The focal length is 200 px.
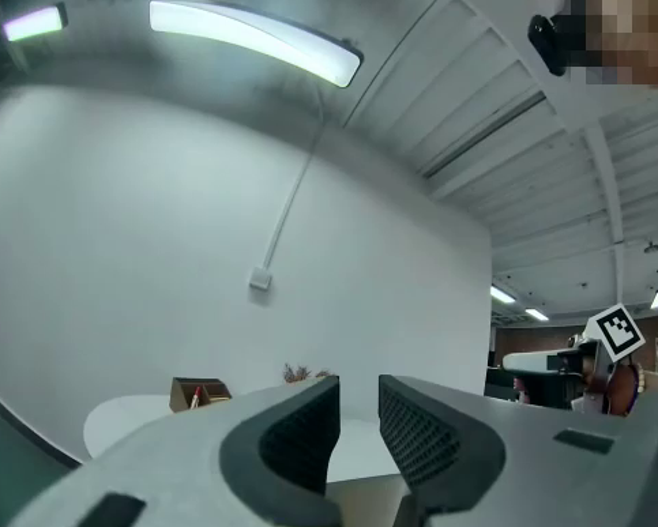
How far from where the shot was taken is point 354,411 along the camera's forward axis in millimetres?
972

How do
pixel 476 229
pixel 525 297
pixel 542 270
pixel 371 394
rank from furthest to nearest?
pixel 525 297 > pixel 542 270 > pixel 476 229 > pixel 371 394

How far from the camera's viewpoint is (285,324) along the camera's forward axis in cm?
98.8

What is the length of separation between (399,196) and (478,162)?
636 millimetres

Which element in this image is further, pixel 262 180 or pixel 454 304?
pixel 454 304

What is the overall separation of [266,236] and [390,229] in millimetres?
804

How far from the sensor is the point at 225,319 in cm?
90.7

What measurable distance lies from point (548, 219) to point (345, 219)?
2251 millimetres

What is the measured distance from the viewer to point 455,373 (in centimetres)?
126.3

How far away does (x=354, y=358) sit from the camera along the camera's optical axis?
3.453ft

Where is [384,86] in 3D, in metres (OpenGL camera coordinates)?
(0.323, 1.173, -1.086)

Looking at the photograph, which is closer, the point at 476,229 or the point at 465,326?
the point at 465,326

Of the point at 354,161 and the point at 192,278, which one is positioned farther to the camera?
the point at 354,161

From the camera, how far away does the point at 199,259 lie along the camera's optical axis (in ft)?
3.06

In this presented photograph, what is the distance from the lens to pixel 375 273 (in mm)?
1229

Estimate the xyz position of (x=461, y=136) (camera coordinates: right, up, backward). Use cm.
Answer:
(94.2, 96.7, -120.3)

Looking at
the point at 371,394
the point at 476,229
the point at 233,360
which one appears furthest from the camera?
the point at 476,229

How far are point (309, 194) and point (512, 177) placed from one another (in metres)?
1.73

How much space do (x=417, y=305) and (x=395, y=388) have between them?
1.34 meters

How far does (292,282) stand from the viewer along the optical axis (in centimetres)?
105.2

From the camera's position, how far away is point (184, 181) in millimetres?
984

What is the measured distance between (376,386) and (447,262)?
1109 mm

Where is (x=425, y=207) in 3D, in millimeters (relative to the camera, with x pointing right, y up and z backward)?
(792, 478, -1562)
